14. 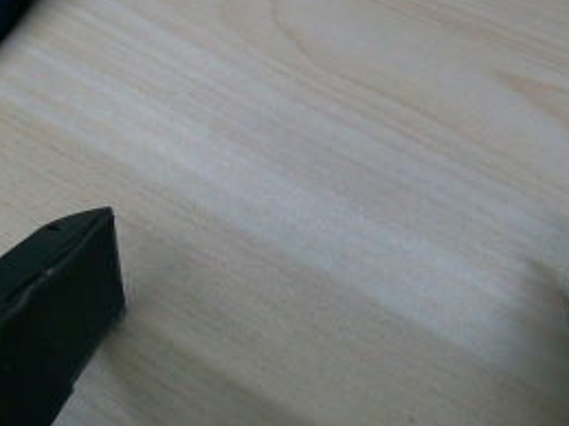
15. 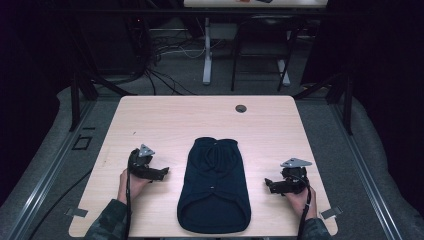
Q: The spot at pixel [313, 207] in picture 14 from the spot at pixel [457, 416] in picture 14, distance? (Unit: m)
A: 0.051 meters
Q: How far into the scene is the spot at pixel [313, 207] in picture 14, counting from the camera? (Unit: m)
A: 0.109 meters
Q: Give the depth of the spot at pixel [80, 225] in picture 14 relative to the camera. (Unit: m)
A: 0.077 meters
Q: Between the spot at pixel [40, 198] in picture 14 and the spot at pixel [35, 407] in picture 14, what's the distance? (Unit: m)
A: 0.061 meters
